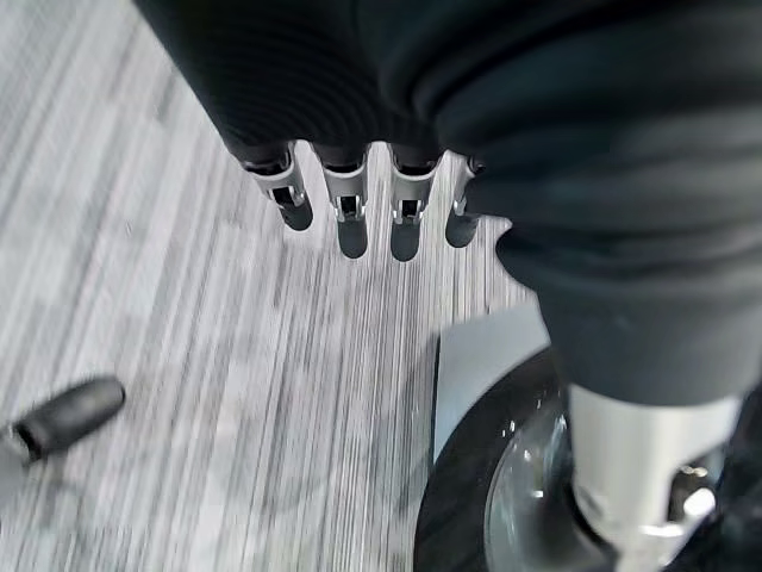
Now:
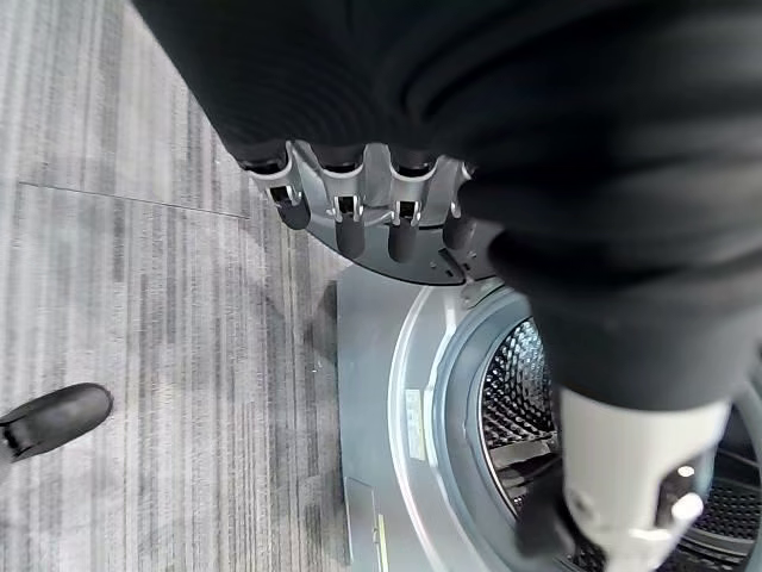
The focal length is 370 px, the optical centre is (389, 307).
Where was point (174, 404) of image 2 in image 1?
[297, 425]
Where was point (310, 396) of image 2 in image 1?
[405, 440]
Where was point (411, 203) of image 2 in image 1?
on the gripper
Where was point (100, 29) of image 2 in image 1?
hidden
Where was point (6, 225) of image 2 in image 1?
[202, 248]
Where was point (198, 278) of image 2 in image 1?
[332, 314]
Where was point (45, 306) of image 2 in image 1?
[218, 320]
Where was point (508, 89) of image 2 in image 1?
on the gripper
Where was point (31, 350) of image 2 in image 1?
[200, 356]
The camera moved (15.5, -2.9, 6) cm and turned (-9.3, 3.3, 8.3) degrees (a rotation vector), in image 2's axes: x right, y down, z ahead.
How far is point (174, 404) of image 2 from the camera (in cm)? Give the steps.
Match in image 1: (297, 425)
Lens distortion: small
Corrected for the turn = (297, 425) rotated by (9.3, -3.3, -8.3) degrees = (292, 376)
Parallax in x = 292 - 174 = 118 px
Pixels from centre = 292 - 389 = -97 px
Depth = (focal length * move right - pixels from centre * move ahead) / parallax = (370 * 15.5 - (-97) * 6) / 118 = (5735 - (-582)) / 118 = 6317 / 118 = 53.5 cm
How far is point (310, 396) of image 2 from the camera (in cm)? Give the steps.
Match in image 1: (405, 440)
Lens distortion: small
Corrected for the turn = (405, 440) rotated by (9.3, -3.3, -8.3) degrees = (397, 373)
Parallax in x = 397 - 310 = 87 px
Pixels from centre = 397 - 389 = 8 px
Depth = (focal length * move right - pixels from centre * move ahead) / parallax = (370 * 15.5 - 8 * 6) / 87 = (5735 - 48) / 87 = 5687 / 87 = 65.4 cm
